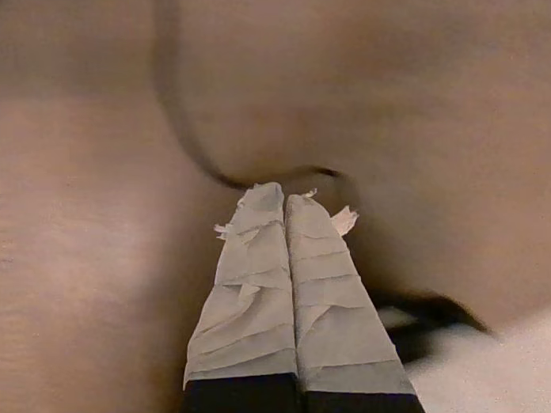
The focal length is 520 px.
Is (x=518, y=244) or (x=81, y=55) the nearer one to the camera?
(x=81, y=55)

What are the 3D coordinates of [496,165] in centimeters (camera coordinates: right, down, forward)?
(38.5, -7.1, 94.8)

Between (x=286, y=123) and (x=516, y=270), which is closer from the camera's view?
(x=286, y=123)

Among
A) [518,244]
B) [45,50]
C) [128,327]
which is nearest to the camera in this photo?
[45,50]

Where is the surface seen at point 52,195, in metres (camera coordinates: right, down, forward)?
(-0.297, -0.016, 0.658)

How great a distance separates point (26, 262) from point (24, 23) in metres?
0.312

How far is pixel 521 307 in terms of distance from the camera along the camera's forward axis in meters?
1.121

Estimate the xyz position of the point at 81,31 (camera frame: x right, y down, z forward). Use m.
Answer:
(-0.232, -0.208, 0.597)

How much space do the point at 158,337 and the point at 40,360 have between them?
0.183 m

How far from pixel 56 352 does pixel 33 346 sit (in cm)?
3.6

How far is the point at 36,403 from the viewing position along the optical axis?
0.777m

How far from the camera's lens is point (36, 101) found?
0.607 metres

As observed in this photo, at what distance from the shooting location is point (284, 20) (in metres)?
0.693

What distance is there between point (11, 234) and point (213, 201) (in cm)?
28.1

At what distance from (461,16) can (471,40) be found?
0.146 feet

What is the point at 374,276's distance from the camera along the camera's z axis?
941mm

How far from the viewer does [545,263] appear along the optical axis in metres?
1.100

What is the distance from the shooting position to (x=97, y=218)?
694mm

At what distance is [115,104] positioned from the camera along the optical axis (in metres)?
0.645

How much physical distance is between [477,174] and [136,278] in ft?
2.008

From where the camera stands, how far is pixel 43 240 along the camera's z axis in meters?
0.676

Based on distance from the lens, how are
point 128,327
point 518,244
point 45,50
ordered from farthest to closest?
point 518,244, point 128,327, point 45,50
